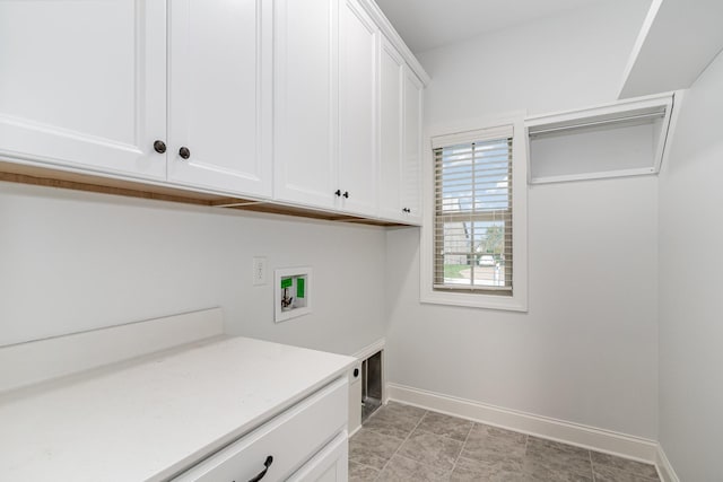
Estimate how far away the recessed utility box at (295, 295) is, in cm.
170.9
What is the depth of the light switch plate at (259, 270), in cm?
149.7
